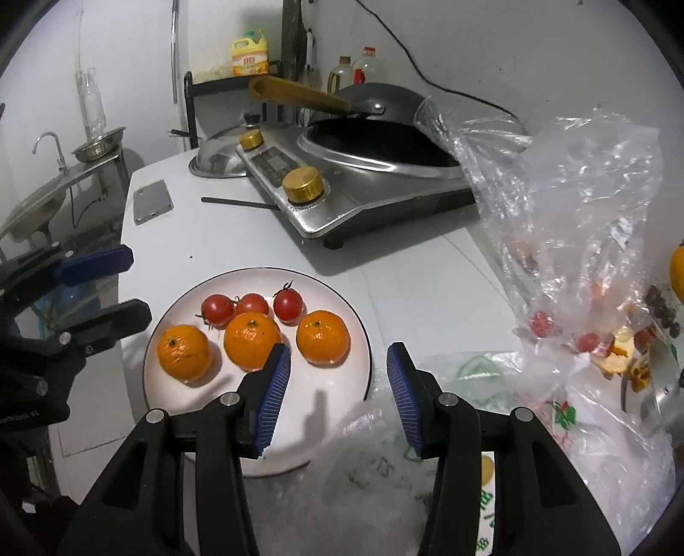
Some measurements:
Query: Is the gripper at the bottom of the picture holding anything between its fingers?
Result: No, its two fingers are open with nothing gripped between them.
Query: how far away is point (x=244, y=444) from the camera in this shot
A rough figure will do.
Result: 62 millimetres
Query: Tell me how much more distant point (x=496, y=346) is than the plate at (x=303, y=399). A rough figure will do.
Result: 46 millimetres
Query: I'd like the distance from the camera to point (x=346, y=168). A rough figure will do.
Result: 296 millimetres
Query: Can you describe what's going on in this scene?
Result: This looks like a kitchen, with a white counter holding a round plate of orange fruits and small red tomatoes. Behind it is a stove with gold-colored knobs and a dark wok on top, and clear plastic bags sit on the right. Black gripper fingers reach in from the bottom and another black gripper shows at the left edge.
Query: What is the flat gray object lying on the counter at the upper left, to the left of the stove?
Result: It looks like a smartphone.
